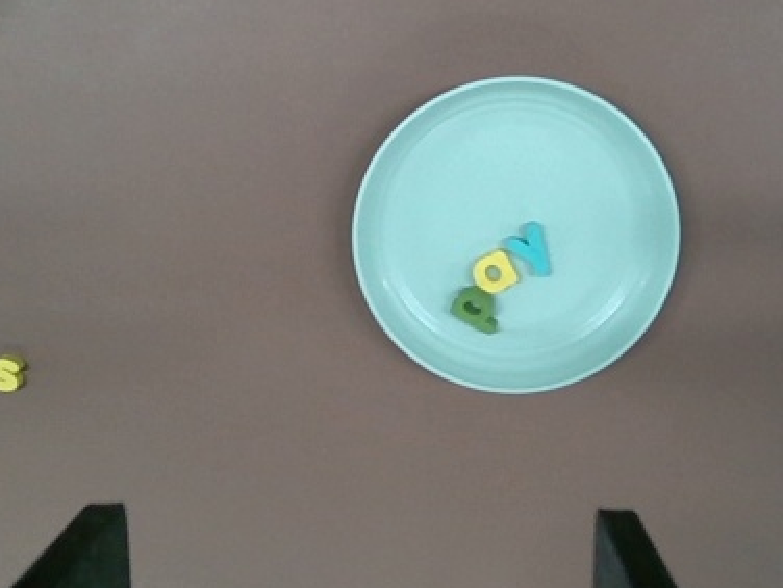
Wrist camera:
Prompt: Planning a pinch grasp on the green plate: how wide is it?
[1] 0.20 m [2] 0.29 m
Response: 1

